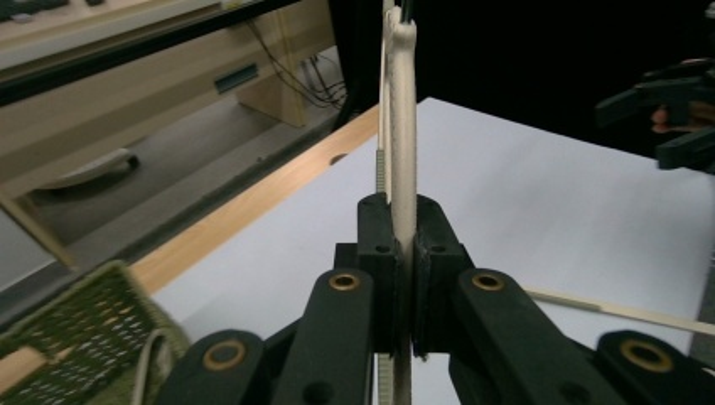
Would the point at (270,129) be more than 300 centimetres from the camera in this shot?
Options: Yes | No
No
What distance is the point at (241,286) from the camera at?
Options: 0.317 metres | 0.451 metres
0.451 metres
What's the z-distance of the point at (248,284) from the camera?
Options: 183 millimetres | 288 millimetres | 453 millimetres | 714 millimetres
453 millimetres
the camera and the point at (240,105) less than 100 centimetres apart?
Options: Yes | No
No
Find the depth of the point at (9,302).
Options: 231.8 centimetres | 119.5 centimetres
119.5 centimetres
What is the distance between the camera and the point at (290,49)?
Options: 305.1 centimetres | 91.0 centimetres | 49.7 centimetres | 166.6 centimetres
166.6 centimetres
